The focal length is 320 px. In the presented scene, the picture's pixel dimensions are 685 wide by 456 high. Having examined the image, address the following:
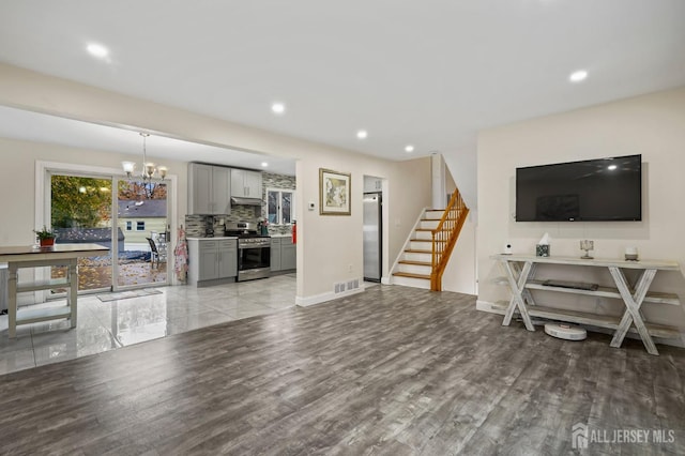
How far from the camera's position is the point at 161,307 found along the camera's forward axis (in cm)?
476

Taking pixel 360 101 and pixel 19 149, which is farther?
pixel 19 149

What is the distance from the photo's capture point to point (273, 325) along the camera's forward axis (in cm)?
391

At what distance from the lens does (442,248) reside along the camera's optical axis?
20.9ft

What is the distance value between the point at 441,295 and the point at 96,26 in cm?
529

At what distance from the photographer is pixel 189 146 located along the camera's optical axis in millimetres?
5234

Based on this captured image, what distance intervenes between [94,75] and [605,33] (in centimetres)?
397

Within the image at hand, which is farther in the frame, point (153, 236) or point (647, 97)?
point (153, 236)

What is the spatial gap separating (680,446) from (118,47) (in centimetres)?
434

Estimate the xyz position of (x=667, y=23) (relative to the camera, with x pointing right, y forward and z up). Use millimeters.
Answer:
(2120, 2107, 1337)

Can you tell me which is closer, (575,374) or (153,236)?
(575,374)

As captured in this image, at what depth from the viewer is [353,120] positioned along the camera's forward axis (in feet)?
13.3

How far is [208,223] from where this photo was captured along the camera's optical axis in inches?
278

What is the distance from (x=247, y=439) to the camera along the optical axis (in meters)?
1.83

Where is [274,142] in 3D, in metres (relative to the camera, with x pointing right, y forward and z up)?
(-0.95, 4.53, 1.19)

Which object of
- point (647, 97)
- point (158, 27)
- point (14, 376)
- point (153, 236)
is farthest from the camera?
point (153, 236)

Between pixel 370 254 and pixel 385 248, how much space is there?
39cm

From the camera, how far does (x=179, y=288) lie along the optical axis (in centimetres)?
620

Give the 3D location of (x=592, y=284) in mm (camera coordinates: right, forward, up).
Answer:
(2731, 3529, -614)

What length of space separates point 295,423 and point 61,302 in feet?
16.8

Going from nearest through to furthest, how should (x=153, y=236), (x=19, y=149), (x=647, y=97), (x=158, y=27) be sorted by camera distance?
(x=158, y=27)
(x=647, y=97)
(x=19, y=149)
(x=153, y=236)

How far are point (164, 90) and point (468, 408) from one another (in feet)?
12.1

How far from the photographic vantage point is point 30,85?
8.82 ft
